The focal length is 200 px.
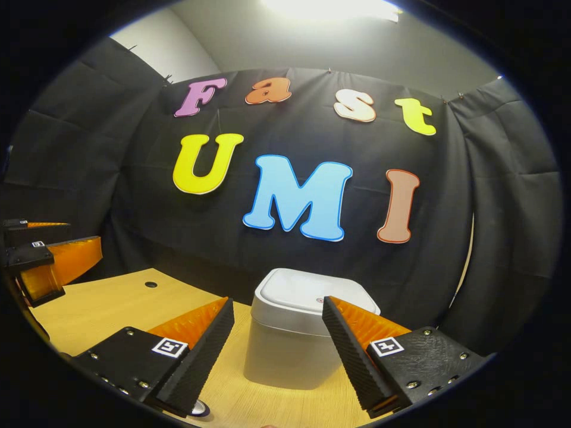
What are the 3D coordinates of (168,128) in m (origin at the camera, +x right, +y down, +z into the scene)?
(-0.582, -0.499, 0.721)

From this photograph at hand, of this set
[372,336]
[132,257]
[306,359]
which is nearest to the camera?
[372,336]

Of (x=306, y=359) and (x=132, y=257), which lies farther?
(x=132, y=257)

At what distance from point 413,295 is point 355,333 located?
759mm

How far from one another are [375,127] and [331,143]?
8.66 inches

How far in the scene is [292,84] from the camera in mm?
695

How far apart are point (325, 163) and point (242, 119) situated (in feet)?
1.356

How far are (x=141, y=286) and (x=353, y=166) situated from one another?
94.0 cm

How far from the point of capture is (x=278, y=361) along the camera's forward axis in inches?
7.98

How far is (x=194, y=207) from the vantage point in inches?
27.12

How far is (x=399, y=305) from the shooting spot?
0.593 m

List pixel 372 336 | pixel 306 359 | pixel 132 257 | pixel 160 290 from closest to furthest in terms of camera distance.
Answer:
1. pixel 372 336
2. pixel 306 359
3. pixel 160 290
4. pixel 132 257

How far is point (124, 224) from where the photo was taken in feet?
2.197

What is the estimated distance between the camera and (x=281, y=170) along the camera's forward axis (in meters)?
0.640

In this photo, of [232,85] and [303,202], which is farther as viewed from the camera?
[232,85]

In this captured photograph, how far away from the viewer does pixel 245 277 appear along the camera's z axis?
0.662 meters

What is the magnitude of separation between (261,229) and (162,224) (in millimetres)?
455

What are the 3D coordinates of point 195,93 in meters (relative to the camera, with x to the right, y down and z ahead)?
(-0.467, -0.746, 0.728)

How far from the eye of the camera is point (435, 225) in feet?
1.890

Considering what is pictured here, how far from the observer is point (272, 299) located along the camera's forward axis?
22.8 cm

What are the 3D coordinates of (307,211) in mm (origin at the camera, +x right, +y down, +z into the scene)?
(74, -8, 618)

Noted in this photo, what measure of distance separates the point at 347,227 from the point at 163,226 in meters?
0.747

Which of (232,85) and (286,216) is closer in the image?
(286,216)
